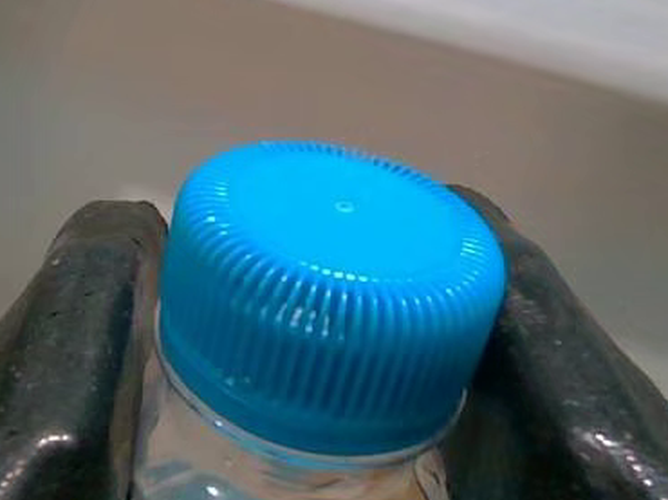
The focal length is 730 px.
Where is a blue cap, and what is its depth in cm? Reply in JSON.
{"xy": [331, 280], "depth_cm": 6.0}
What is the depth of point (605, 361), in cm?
6.4
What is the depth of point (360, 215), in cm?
6.9
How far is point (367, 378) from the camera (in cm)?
6.0
